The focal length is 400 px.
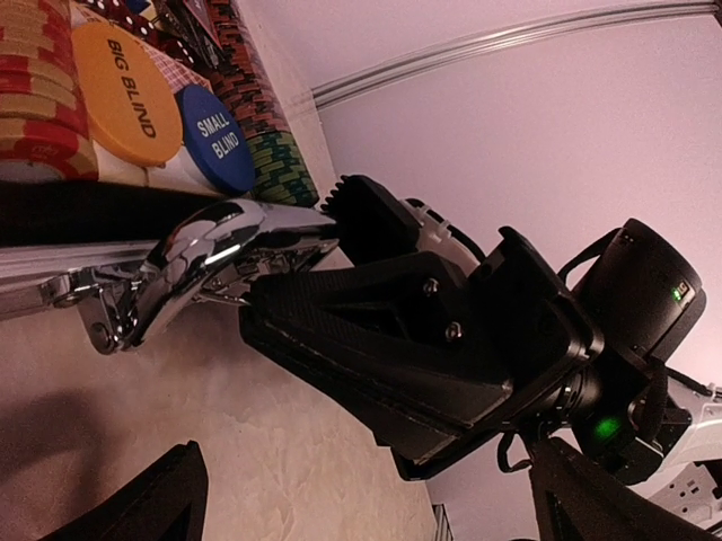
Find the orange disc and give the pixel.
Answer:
[124, 96]

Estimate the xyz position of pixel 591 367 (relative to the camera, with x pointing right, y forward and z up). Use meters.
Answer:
(0.121, 0.182, -0.051)

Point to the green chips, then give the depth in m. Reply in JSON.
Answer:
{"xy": [282, 158], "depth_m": 0.128}

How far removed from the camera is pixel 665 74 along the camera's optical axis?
1.770ft

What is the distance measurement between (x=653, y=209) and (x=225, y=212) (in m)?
0.691

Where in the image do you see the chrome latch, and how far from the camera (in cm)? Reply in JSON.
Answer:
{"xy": [192, 254], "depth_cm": 7.3}

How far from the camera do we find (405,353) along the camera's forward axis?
0.109m

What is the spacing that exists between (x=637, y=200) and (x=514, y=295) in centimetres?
58.5

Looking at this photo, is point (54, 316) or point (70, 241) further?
point (54, 316)

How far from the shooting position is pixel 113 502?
6.1cm

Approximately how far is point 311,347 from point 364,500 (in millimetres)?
234

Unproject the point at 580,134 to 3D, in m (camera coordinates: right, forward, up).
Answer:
(0.367, 0.575, 0.230)

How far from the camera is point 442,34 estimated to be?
586 millimetres

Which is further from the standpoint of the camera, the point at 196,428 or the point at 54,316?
the point at 196,428

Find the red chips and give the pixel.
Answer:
[34, 102]

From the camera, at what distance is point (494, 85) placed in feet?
2.022

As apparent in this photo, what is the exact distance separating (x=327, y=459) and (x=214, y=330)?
0.416ft

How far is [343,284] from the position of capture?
0.399 feet

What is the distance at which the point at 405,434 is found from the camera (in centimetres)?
12.0

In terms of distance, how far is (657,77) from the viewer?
21.41 inches

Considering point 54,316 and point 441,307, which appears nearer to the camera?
point 54,316
